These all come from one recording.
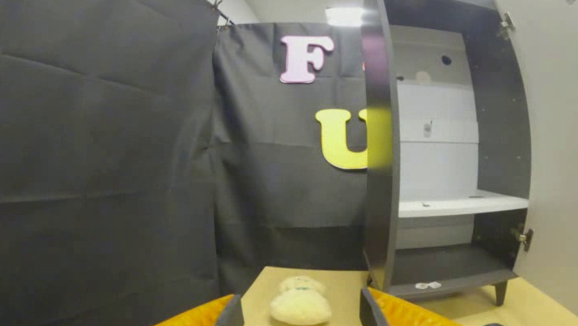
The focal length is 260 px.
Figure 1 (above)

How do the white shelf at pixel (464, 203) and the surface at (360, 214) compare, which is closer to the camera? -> The white shelf at pixel (464, 203).
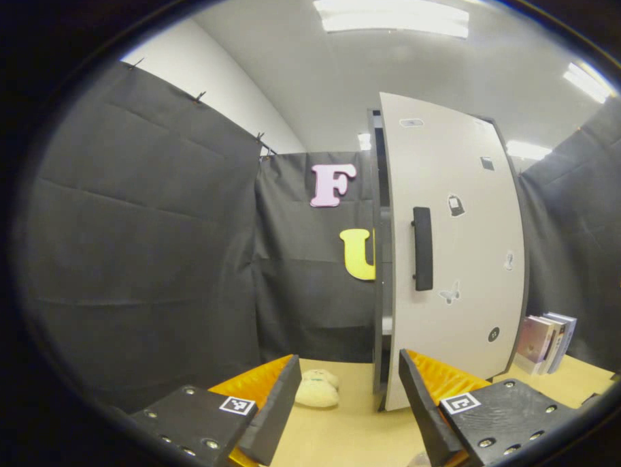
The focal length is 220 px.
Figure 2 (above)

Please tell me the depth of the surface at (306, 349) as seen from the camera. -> 108 centimetres.
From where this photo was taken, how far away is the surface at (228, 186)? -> 117 centimetres.
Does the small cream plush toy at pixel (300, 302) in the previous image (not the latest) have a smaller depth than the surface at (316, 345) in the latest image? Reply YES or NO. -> YES.
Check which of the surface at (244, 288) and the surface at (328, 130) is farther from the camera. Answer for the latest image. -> The surface at (328, 130).
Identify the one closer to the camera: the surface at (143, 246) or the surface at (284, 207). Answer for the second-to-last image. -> The surface at (143, 246).
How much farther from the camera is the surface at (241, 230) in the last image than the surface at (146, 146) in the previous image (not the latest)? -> 39 centimetres.
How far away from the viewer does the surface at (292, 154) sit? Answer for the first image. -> 120 centimetres.
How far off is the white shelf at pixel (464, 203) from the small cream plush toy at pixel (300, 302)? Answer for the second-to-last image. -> 46 centimetres.
